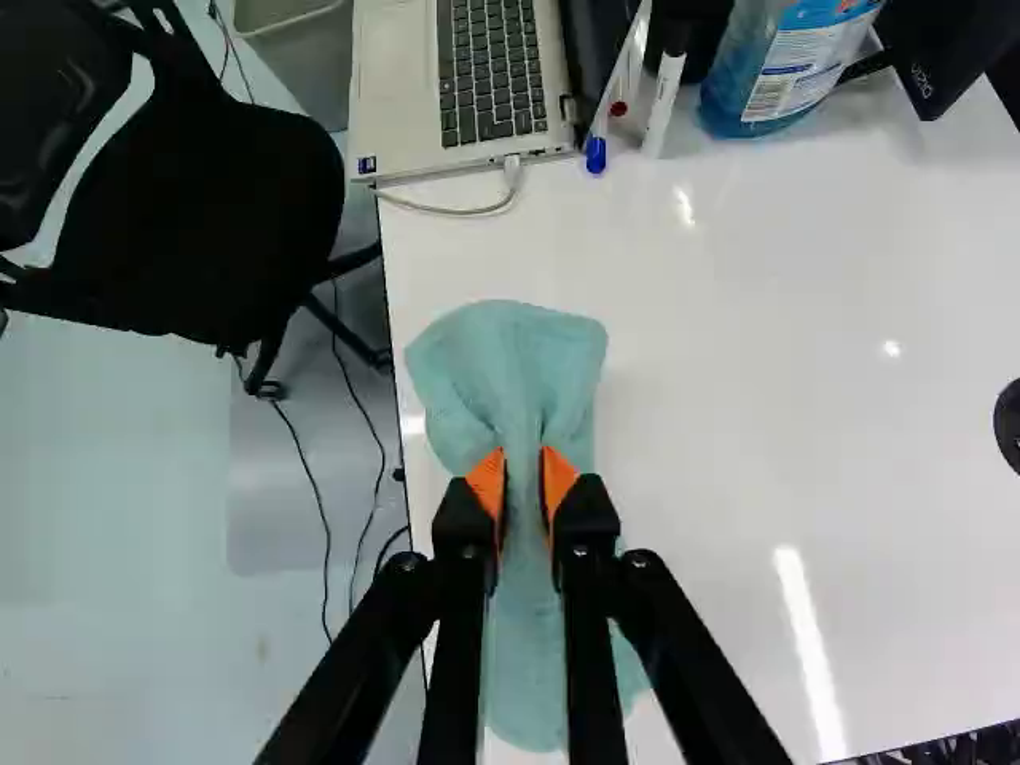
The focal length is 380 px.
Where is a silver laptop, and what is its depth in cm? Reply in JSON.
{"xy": [458, 80], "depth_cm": 37.1}
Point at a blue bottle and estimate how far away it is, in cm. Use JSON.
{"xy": [784, 54], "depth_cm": 26.5}
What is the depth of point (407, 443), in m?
0.316
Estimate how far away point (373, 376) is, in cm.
116.9
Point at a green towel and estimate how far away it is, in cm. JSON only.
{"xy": [504, 373], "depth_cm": 18.6}
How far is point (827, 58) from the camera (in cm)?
27.0
